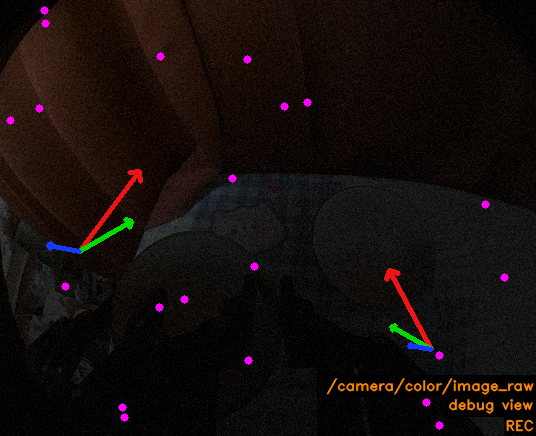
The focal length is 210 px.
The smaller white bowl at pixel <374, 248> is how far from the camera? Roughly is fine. approximately 202 mm
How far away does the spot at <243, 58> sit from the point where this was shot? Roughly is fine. approximately 141 mm
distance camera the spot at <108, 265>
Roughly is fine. approximately 587 mm
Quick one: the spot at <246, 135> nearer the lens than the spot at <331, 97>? no
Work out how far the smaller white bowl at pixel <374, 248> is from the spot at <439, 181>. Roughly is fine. approximately 224 mm
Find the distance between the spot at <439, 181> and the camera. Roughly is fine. approximately 262 mm
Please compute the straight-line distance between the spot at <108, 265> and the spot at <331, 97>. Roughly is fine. approximately 811 mm
